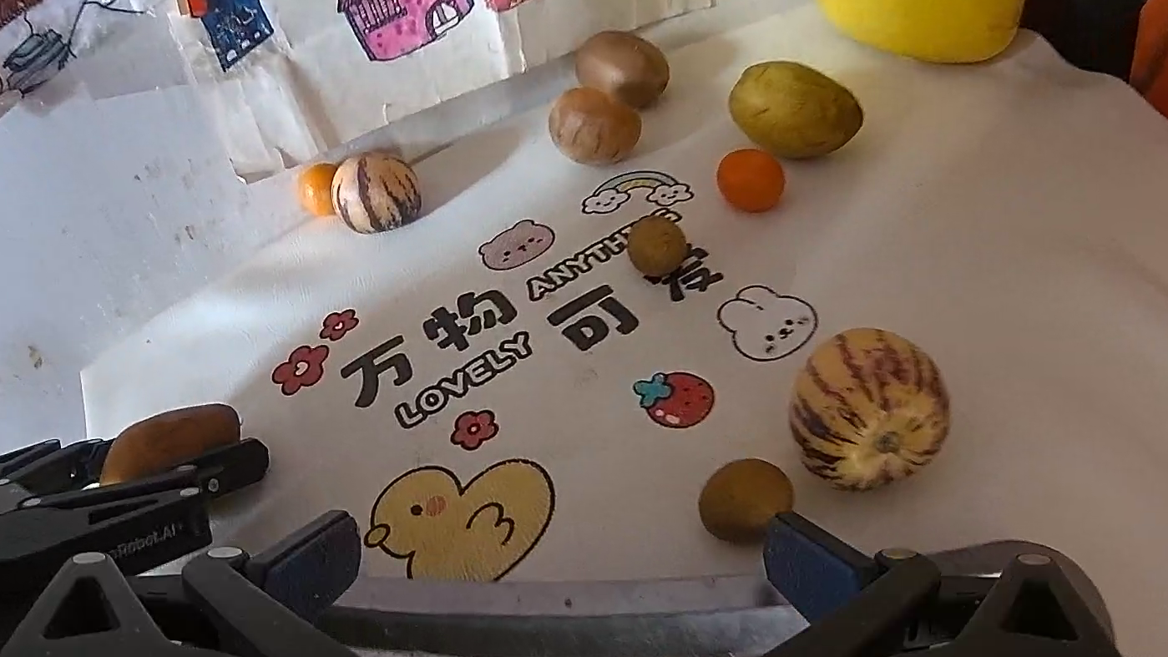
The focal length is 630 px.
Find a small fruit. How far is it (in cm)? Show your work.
Pixel: (745, 499)
Endpoints: (711, 535), (775, 466)
Size in the image = √((775 − 711)² + (535 − 466)²) = 94 px
True size ≈ 3.0 cm
Depth = focal length × true size ÷ size in the image = 630 × 3.0 ÷ 94 = 20.1 cm
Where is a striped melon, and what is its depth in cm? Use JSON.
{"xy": [870, 407], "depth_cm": 16.8}
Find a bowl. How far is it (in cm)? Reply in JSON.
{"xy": [914, 1], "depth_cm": 31.2}
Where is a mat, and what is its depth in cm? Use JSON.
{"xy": [973, 260], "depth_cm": 24.6}
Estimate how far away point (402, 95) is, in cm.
35.3
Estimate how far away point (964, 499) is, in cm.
18.1
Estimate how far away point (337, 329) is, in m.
0.305
